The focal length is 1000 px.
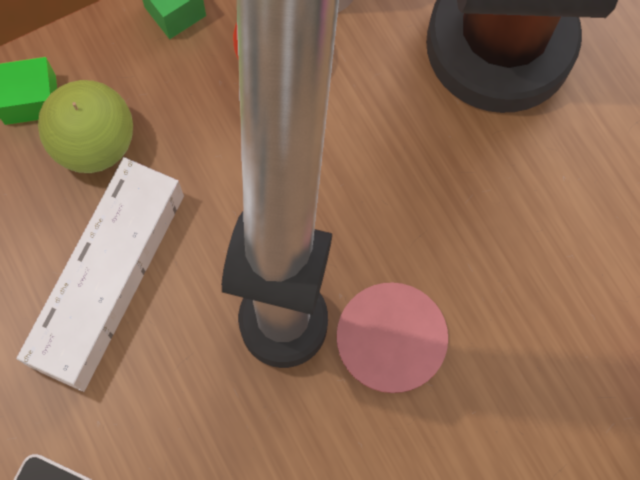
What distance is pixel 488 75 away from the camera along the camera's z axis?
835mm

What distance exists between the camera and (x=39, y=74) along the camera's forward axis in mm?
831

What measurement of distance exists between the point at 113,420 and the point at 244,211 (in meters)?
0.306

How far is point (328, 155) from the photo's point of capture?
0.850m

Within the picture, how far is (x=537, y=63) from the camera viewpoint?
83.9 cm

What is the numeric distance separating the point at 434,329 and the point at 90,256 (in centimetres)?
27.8

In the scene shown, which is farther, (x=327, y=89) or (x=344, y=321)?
(x=344, y=321)

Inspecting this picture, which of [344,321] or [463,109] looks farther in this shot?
[463,109]

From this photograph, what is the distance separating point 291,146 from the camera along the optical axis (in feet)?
1.522

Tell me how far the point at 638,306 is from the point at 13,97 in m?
0.540

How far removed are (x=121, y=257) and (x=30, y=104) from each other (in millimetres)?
158

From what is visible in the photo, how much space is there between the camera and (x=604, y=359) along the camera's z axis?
802 mm

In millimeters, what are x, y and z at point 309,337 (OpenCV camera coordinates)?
(-8, 75, 769)

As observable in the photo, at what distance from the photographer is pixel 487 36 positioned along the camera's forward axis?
2.641 feet

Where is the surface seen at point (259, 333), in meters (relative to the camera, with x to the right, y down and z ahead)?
(-0.046, 0.072, 0.769)

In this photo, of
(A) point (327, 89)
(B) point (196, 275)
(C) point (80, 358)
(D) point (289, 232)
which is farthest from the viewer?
(B) point (196, 275)

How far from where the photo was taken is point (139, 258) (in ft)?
2.575
